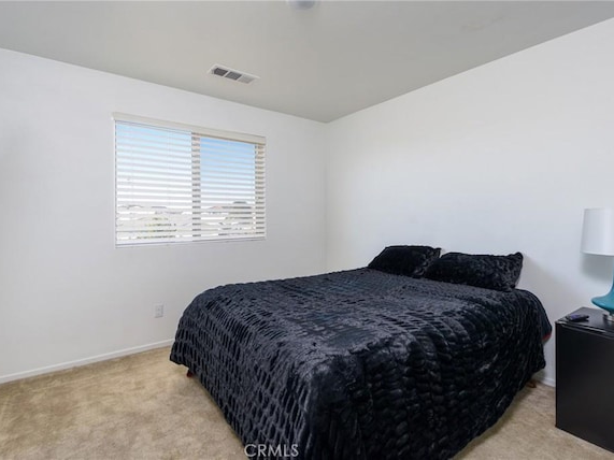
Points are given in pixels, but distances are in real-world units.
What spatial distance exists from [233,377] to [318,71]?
2.48 meters

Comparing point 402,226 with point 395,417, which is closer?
point 395,417

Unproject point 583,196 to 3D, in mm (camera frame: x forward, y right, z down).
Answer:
(2290, 1910, -235)

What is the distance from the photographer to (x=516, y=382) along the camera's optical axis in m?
2.06

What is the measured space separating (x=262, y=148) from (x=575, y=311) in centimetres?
316

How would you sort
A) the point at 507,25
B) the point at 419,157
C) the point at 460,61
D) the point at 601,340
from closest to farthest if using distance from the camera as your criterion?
the point at 601,340, the point at 507,25, the point at 460,61, the point at 419,157

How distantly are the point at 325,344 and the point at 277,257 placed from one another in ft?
8.35

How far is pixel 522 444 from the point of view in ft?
5.76

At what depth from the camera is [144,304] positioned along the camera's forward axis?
294 centimetres

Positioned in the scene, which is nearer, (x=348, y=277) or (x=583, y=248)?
(x=583, y=248)

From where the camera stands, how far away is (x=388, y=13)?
2032mm

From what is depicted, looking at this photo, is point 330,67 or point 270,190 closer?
point 330,67

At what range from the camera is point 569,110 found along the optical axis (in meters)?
2.35

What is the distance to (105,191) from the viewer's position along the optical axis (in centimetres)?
274

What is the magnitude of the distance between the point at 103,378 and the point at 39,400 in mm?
392

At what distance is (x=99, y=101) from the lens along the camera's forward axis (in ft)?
8.84

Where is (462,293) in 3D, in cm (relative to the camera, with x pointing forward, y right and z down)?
(223, 106, 44)

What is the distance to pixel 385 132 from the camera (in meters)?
3.62

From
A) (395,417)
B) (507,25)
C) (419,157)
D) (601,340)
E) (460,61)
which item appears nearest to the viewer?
(395,417)

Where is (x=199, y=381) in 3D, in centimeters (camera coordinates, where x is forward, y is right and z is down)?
(221, -75, 106)

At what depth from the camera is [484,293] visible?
2.23 m

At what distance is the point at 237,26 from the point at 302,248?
261 cm

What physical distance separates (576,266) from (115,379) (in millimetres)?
3463
